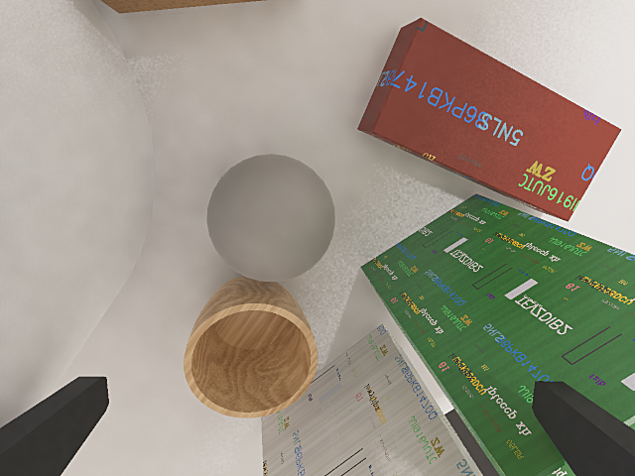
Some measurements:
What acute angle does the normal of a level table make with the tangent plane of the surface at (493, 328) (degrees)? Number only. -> 0
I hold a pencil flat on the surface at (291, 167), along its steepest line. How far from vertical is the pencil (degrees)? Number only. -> 22
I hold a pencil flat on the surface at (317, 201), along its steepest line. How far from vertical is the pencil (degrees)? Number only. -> 41
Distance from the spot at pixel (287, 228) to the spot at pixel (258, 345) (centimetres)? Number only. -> 10.0
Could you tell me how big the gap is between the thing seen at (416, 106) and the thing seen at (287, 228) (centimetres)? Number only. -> 3.0
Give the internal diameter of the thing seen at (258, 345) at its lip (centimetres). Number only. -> 5.3
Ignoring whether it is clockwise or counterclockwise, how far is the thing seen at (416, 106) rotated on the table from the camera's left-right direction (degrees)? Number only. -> 23
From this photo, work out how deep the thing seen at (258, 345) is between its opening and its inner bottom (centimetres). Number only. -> 4.4
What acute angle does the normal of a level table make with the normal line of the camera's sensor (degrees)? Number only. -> 20
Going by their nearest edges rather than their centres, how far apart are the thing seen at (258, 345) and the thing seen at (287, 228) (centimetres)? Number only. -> 0.6
